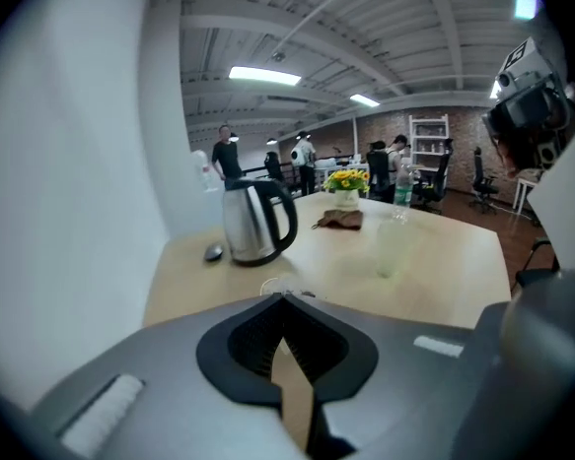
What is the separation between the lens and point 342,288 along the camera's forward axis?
28.8 centimetres

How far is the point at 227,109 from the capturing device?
3467mm

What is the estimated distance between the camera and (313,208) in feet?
2.471

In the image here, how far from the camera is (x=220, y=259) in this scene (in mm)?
436

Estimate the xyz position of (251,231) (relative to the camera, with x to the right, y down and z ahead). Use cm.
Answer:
(-9.0, 0.5, 35.9)

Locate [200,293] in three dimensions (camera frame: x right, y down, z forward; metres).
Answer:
(-0.208, 0.155, 0.312)

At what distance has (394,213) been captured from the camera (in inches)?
20.51

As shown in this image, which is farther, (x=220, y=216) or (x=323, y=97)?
(x=323, y=97)

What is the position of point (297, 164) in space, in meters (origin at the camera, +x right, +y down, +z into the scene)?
(0.199, -1.264, 2.739)

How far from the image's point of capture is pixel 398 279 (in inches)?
10.78

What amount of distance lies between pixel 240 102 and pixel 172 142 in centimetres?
398.9

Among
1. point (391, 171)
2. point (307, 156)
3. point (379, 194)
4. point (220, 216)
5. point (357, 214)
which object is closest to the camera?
point (357, 214)

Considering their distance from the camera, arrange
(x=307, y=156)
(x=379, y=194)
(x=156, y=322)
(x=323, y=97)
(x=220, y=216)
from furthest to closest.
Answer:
(x=323, y=97) → (x=307, y=156) → (x=379, y=194) → (x=220, y=216) → (x=156, y=322)

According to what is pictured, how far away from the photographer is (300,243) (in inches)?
18.39

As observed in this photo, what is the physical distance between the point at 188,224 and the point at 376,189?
2.726 meters

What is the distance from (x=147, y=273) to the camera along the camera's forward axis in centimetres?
34.6

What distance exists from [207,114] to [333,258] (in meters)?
5.231

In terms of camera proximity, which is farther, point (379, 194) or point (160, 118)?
point (379, 194)

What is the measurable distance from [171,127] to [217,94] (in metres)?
2.814

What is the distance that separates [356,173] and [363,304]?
0.599 m

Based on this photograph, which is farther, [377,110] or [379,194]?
[377,110]

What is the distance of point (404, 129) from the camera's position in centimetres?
316.0

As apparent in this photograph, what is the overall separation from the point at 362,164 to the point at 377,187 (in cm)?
97.0
